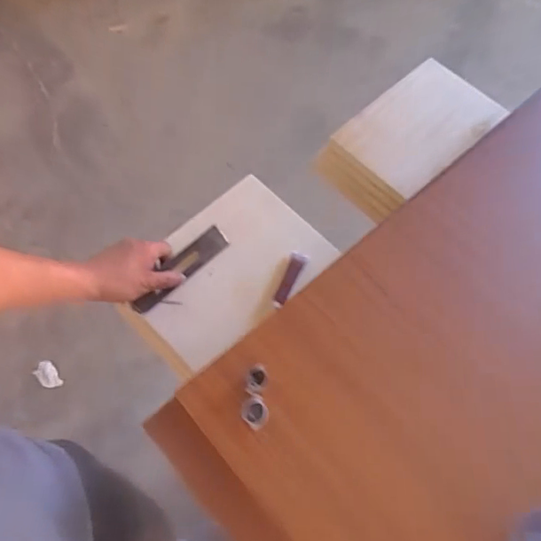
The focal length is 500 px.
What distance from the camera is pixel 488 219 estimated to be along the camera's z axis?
0.573 m

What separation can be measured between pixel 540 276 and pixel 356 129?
39.0 cm

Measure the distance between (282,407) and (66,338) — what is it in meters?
1.177

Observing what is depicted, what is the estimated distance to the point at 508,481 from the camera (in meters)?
0.466

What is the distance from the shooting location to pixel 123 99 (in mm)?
1763

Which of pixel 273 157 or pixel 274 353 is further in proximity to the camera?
pixel 273 157

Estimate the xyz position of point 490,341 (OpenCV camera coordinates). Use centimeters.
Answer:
(23.3, 7.5, 53.5)

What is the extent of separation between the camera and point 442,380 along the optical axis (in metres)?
0.493

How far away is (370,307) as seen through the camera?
49.5 centimetres

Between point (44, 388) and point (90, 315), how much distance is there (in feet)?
0.781

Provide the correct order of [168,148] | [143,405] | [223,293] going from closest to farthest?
[223,293]
[143,405]
[168,148]

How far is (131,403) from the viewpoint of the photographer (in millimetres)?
1392

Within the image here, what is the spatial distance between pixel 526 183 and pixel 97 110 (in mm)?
1574

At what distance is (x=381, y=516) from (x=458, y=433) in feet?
0.351

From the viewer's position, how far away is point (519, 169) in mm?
593

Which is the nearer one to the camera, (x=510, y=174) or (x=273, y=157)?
(x=510, y=174)

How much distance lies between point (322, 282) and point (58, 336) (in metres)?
1.189

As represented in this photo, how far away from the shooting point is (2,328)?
145.9 centimetres

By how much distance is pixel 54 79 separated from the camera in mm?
1878

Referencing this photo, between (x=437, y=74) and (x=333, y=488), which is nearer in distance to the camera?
(x=333, y=488)

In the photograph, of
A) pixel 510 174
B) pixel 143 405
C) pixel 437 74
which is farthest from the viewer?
pixel 143 405

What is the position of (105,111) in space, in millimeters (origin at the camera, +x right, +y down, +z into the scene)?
(-577, -558, 1765)

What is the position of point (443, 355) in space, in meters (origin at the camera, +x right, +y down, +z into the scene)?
(0.174, 0.085, 0.506)
